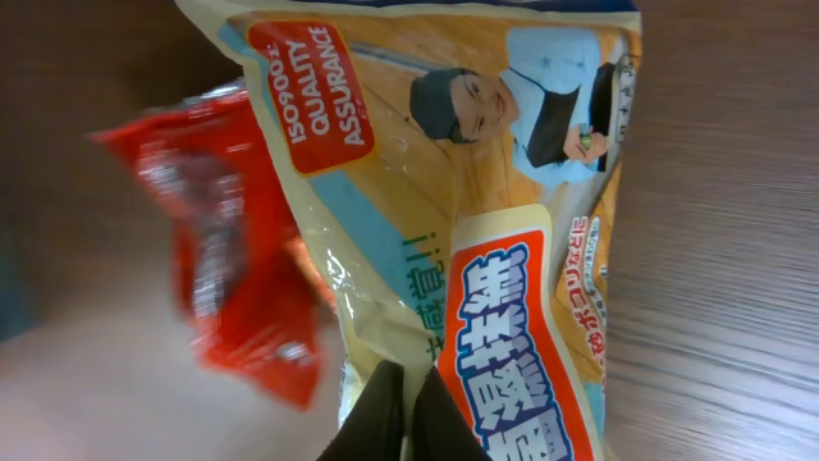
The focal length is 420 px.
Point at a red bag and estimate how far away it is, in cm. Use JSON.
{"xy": [192, 149], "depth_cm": 17.6}
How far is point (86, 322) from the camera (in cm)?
33.6
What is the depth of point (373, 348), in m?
0.089
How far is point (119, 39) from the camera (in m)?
0.228
